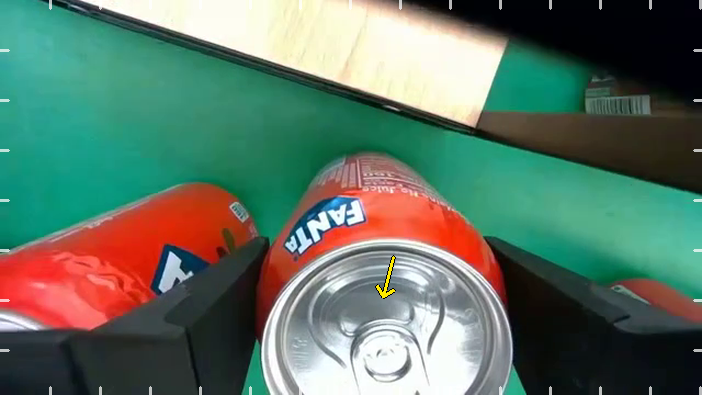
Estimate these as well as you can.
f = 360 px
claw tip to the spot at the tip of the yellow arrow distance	1.4in
